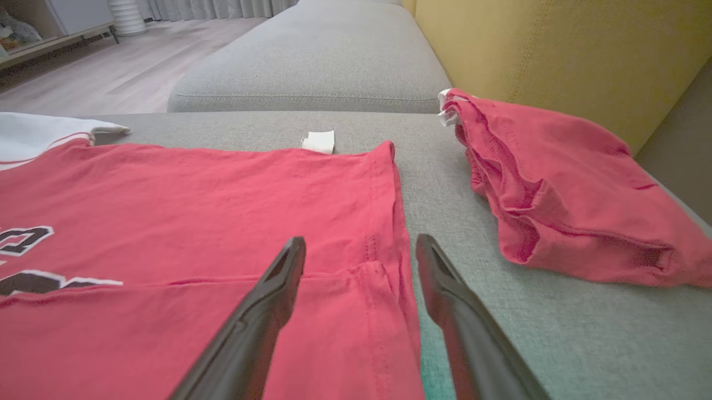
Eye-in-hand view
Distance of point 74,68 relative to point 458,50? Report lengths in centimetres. roughly 250.3 centimetres
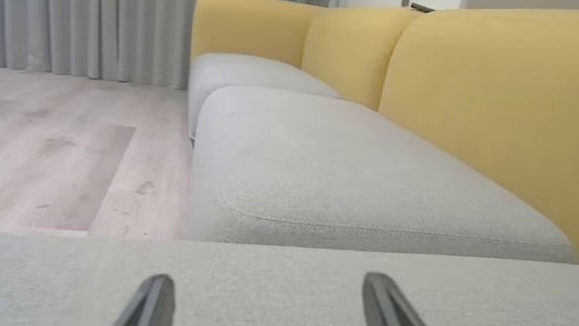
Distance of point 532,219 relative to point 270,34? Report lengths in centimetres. roughly 224.4 centimetres
